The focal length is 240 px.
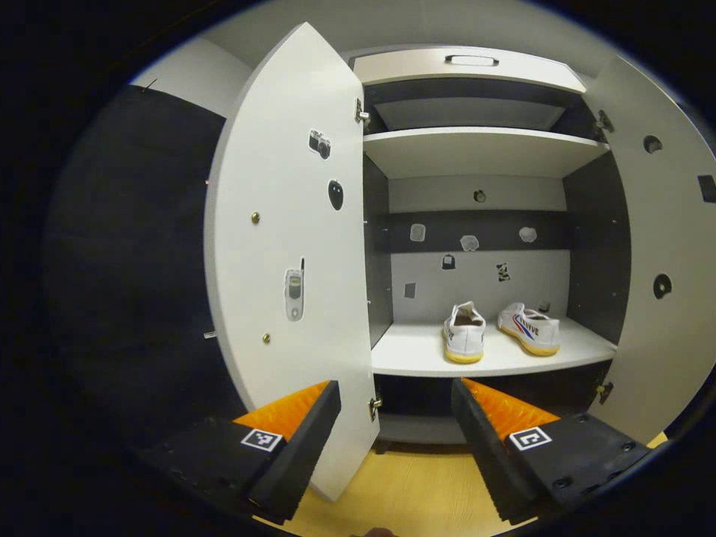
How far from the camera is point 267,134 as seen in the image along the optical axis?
164mm

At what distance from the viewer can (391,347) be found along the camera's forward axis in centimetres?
43.6

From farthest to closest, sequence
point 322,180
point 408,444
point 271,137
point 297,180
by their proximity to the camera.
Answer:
point 408,444 > point 322,180 > point 297,180 > point 271,137

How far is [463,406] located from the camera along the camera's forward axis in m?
0.10

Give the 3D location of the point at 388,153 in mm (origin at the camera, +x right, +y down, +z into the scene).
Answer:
(57, -274, 442)

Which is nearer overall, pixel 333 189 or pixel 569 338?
pixel 333 189

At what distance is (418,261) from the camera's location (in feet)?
1.96

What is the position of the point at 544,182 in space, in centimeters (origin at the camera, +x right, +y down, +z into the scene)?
(48.6, -27.0, 45.4)

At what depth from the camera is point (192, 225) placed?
0.76m

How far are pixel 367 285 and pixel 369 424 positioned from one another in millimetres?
298

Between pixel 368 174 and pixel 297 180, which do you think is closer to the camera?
pixel 297 180

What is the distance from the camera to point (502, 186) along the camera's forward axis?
0.50 metres

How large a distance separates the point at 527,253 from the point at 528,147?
0.30 meters

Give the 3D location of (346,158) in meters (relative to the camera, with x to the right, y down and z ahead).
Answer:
(-0.021, -0.177, 0.308)

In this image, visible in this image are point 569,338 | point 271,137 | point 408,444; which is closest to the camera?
point 271,137

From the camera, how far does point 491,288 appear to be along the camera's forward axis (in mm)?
532

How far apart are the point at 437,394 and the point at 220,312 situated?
547mm

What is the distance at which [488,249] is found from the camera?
20.80 inches

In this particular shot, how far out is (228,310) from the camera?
14.4 cm

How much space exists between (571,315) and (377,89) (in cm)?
77.7

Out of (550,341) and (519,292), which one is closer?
(550,341)

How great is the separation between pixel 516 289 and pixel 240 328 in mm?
600

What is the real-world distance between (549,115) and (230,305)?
0.77 meters
